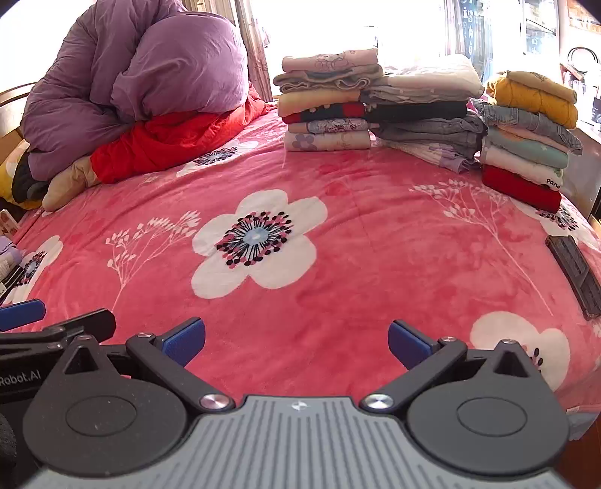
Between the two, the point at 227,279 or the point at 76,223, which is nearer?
the point at 227,279

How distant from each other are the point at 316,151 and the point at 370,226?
0.292m

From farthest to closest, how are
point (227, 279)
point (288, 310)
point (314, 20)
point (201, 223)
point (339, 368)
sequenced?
1. point (314, 20)
2. point (201, 223)
3. point (227, 279)
4. point (288, 310)
5. point (339, 368)

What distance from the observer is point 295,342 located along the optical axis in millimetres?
283

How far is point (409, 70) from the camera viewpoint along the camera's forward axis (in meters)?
0.442

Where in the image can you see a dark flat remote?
(573,275)

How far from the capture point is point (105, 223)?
490 mm

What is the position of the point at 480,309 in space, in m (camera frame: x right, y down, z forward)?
(0.215, 0.064, 0.272)

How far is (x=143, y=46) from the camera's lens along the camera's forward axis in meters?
0.523

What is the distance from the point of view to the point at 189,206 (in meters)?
0.497

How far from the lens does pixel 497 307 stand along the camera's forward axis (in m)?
0.267

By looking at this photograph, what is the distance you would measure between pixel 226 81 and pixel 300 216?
53.7cm

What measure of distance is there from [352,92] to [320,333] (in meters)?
0.488

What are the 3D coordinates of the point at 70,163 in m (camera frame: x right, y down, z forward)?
(-0.686, -0.275, 0.604)

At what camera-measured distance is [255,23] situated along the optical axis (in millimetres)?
1548

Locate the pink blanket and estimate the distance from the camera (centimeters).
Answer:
[357, 233], 39.0 centimeters

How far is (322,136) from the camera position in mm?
586

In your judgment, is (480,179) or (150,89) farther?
(150,89)

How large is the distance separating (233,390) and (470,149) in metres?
0.581
